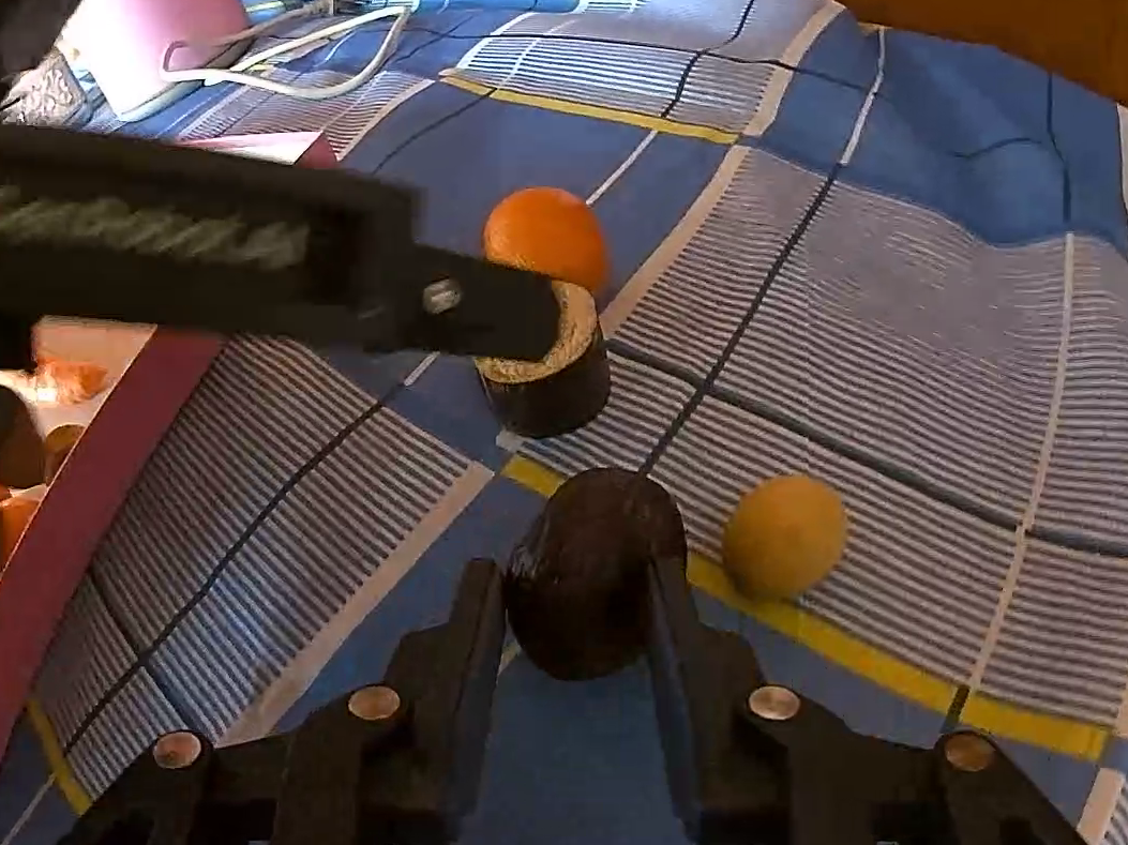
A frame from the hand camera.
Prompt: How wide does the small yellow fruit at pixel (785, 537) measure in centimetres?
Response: 2.9

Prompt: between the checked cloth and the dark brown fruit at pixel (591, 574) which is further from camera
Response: checked cloth

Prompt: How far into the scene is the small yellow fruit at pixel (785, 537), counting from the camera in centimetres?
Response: 13.1

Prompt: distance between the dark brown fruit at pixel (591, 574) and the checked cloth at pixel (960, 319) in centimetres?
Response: 14.1

